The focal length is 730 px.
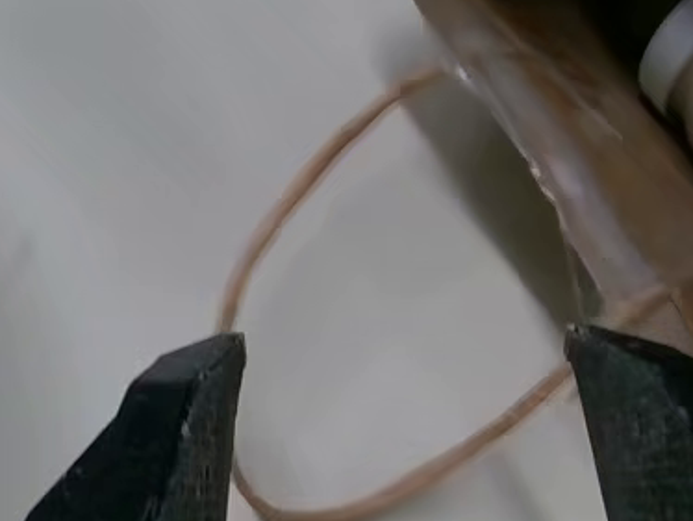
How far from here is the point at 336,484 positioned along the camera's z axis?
0.567 feet

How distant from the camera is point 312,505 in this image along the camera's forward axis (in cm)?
17.0

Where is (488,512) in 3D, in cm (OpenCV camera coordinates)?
(3.3, 5.9, 17.0)

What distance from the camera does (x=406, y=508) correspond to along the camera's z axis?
0.17 m

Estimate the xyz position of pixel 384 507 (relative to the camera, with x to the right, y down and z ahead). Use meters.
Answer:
(0.009, 0.058, 0.170)

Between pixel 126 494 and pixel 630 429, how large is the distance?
0.179 feet

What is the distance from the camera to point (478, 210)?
0.734ft

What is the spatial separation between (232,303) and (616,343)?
127mm

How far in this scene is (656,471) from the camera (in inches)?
2.93

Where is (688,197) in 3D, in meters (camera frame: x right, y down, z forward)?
(0.086, -0.016, 0.184)

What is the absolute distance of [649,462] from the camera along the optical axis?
0.08 metres

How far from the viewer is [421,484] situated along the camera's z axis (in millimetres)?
174

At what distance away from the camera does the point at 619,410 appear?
0.09 metres

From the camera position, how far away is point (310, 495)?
0.561ft

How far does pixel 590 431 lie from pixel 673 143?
5.40 inches
